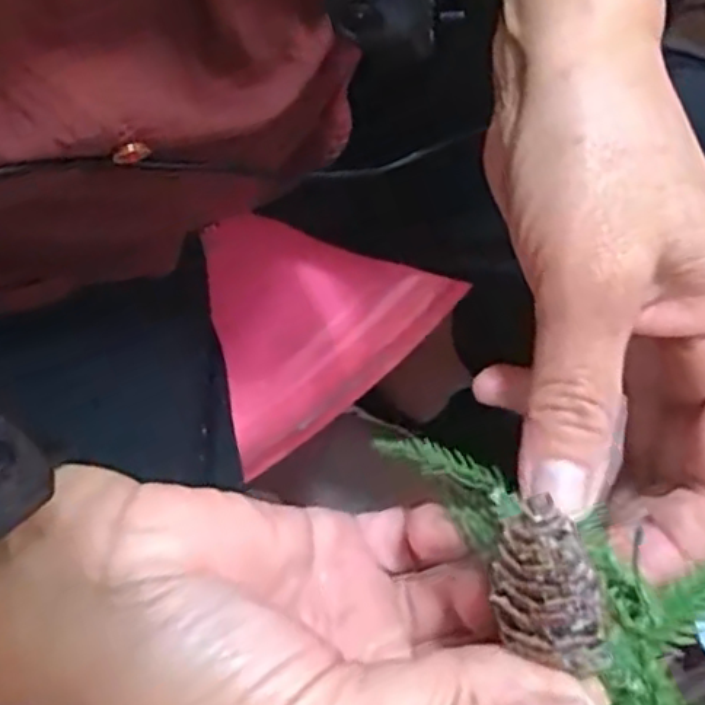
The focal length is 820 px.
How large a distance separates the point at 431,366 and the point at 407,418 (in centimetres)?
4.9

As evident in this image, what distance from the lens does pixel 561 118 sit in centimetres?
19.4

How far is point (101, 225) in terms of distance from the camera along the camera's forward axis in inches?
12.10

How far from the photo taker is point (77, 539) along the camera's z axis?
18.8 cm

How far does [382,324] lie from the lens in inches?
18.05

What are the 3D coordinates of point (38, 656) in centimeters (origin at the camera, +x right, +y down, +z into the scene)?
(-6.6, 6.2, 17.8)

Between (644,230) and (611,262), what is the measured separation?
0.01 metres

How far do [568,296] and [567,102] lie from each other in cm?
4.8

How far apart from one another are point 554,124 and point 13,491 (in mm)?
144

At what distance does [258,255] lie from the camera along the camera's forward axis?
46.1cm

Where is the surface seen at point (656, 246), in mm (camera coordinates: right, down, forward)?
(68, -25, 189)

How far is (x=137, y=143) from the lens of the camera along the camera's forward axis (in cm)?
25.3

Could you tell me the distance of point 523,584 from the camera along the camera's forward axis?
0.573ft

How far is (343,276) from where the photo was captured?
46.1cm

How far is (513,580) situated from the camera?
0.580ft

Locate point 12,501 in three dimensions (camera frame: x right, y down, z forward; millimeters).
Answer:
(-66, 28, 159)

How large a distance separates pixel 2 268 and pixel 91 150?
0.286 feet

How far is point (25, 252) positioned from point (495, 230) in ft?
0.80
